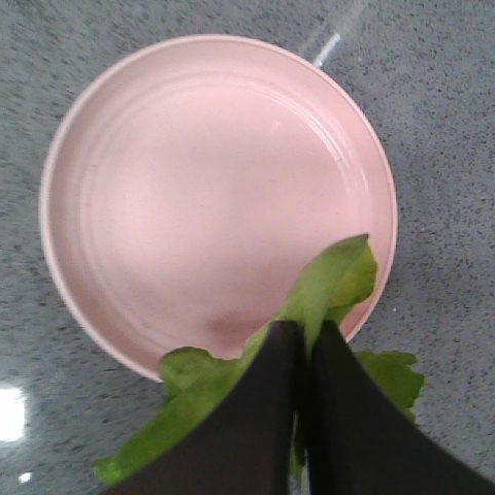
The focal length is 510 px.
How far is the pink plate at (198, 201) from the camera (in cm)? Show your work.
Actual size ≈ 19.6 cm
Opposite edges: (42, 235), (386, 161)
Apparent size = sqrt((386 - 42)^2 + (235 - 161)^2) = 352 px
Depth = focal length * actual size / apparent size = 510 * 19.6 / 352 = 28.4 cm
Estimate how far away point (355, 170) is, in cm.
32.3
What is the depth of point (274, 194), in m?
0.314
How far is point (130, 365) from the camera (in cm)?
25.1
